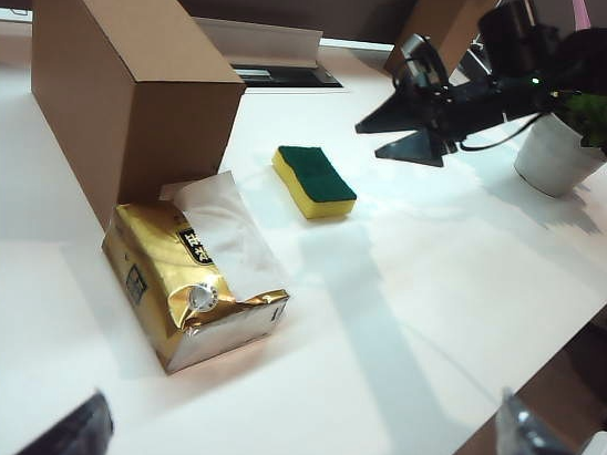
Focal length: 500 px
How far is the brown cardboard box at pixel <136, 93> from the end of the gripper fingers (centimeters)?
Answer:
32.8
